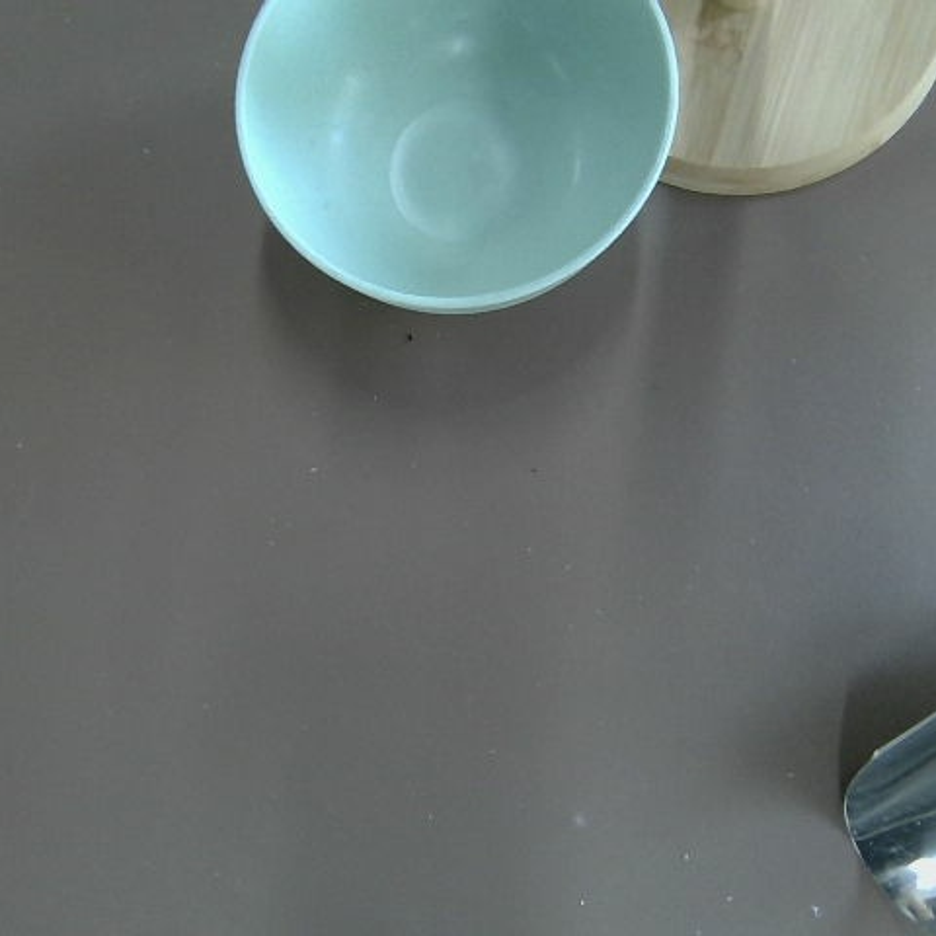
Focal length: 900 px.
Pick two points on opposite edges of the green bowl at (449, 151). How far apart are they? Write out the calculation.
Actual size ~ 12.8 cm
Edge pixels: (242, 156), (665, 156)
Size in pixels = 665 - 242 = 423 px
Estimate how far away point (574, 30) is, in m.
0.303
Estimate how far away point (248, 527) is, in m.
0.320
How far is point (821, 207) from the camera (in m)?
0.317
